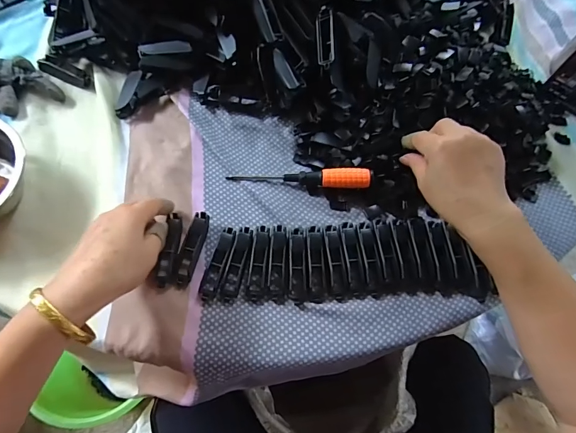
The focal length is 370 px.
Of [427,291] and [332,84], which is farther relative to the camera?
[332,84]

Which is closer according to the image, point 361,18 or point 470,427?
point 361,18

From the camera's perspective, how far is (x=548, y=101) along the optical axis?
518mm

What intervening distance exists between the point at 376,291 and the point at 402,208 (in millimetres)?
102

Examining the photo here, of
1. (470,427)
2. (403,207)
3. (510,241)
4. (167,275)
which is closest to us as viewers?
(510,241)

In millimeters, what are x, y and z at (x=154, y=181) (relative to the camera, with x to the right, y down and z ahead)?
(-147, -38, 402)

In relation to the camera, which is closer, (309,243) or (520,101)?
(309,243)

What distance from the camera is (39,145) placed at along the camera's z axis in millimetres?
413

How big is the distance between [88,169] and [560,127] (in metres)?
0.583

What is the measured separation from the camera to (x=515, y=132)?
42.5cm

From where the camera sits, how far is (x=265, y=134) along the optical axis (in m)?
0.446

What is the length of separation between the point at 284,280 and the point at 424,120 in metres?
0.232

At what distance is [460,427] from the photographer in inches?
23.03

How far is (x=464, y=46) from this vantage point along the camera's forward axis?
0.439 m

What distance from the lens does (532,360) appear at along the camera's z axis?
0.331 m

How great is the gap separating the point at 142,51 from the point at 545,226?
514 millimetres

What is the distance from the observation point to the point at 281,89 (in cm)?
43.6

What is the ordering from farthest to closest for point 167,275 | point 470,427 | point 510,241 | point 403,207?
1. point 470,427
2. point 403,207
3. point 167,275
4. point 510,241

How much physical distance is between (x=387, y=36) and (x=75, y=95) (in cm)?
38.4

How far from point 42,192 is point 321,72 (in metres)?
0.337

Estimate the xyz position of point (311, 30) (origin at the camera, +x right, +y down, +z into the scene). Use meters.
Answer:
(0.026, -0.211, 0.429)

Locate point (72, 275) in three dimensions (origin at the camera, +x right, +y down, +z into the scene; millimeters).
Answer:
(-160, 44, 266)

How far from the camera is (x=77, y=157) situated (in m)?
0.414
